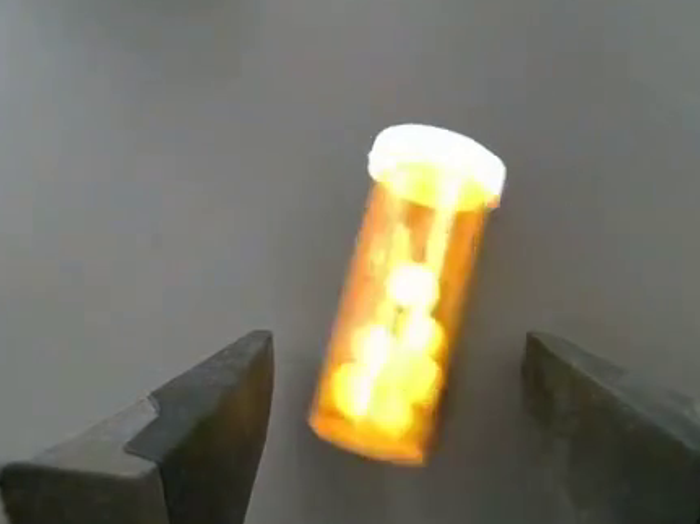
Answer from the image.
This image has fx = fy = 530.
Query: Compute the depth of the spot at pixel x=676, y=188 in camera coordinates. I need it in centimeters. Tell me briefly.
Result: 10.8cm, roughly.
Query: need distance the spot at pixel x=510, y=185 to the spot at pixel x=306, y=244
I need it in centimeters. Tell me briefly.
Result: roughly 4.8cm
Query: Report the depth value at the spot at pixel x=510, y=185. I need it in centimeters. Answer in a sentence.
Result: It's about 11.6cm away.
